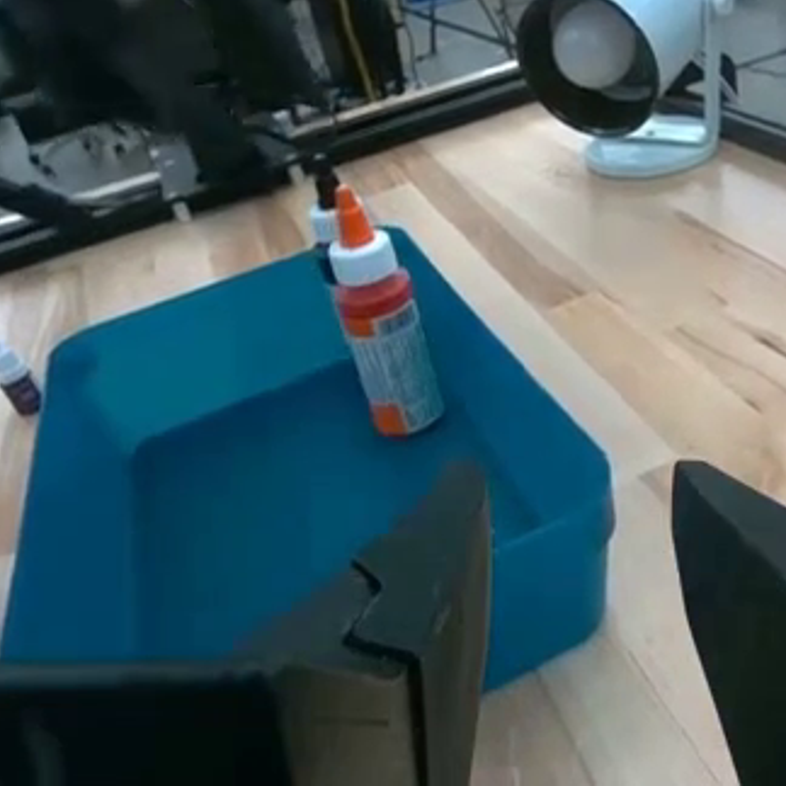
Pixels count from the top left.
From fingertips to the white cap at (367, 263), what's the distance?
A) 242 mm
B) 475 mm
A) 242 mm

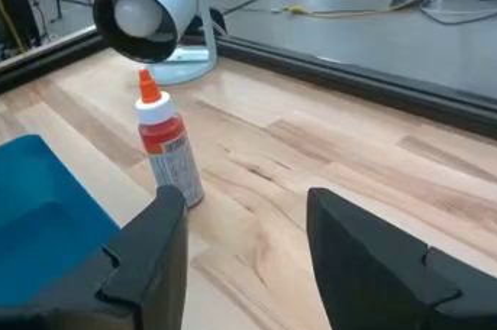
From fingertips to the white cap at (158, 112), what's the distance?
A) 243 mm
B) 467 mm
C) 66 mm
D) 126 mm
A) 243 mm

